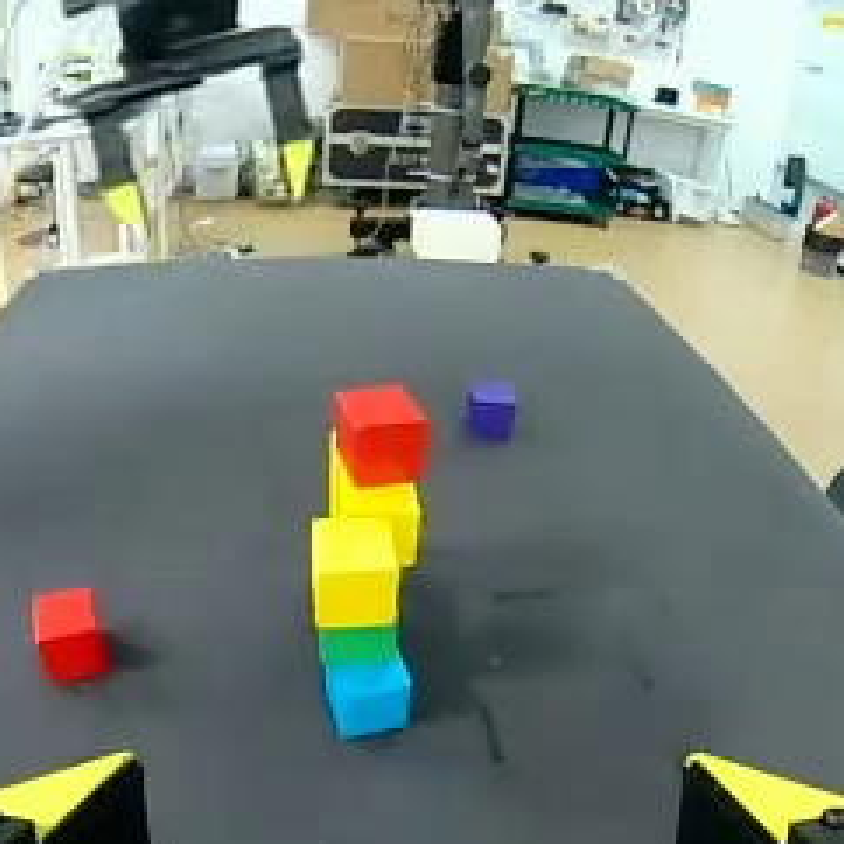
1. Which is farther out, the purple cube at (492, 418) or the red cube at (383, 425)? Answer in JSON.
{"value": "purple cube"}
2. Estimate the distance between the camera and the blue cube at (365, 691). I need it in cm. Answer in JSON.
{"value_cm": 29.2}
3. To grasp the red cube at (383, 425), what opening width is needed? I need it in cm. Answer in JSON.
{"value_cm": 3.6}
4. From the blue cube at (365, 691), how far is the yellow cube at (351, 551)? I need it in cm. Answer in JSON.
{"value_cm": 6.3}
